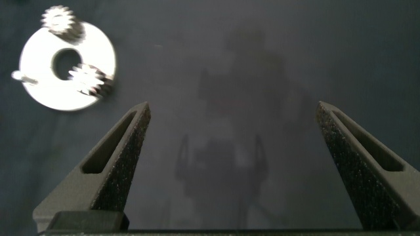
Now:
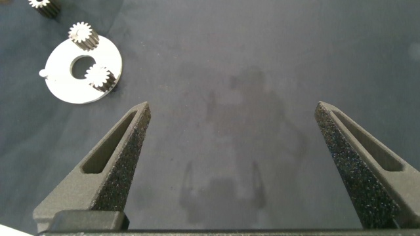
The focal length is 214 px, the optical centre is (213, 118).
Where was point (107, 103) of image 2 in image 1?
[101, 109]
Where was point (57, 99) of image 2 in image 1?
[41, 105]
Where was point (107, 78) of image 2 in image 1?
[98, 81]
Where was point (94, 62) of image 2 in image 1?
[80, 58]
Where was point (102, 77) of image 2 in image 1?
[92, 80]
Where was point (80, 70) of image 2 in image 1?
[64, 67]
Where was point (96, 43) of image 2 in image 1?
[80, 33]
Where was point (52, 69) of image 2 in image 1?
[29, 67]
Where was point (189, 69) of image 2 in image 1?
[197, 65]
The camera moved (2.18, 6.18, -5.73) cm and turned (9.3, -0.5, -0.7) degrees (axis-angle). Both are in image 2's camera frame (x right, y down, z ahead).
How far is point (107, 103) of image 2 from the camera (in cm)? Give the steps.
In image 1: (101, 109)
Lens distortion: small
Without the rotation = (101, 109) rotated by (-9.3, 0.5, 0.7) degrees = (103, 142)
Parallax in y = 142 − 103 = 39 px
Pixels from centre = 142 − 118 = 24 px
Depth = (focal length × move down − pixels from centre × move ahead) / parallax = (214 × 6.18 − 24 × (-5.73)) / 39 = (1322.52 − (-137.52)) / 39 = 1460.04 / 39 = 37.4 cm
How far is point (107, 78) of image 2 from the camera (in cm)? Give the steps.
In image 1: (98, 81)
Lens distortion: small
Without the rotation = (98, 81) rotated by (-9.3, 0.5, 0.7) degrees = (102, 115)
Parallax in y = 115 − 78 = 37 px
Pixels from centre = 115 − 118 = -3 px
Depth = (focal length × move down − pixels from centre × move ahead) / parallax = (214 × 6.18 − (-3) × (-5.73)) / 37 = (1322.52 − 17.19) / 37 = 1305.33 / 37 = 35.3 cm
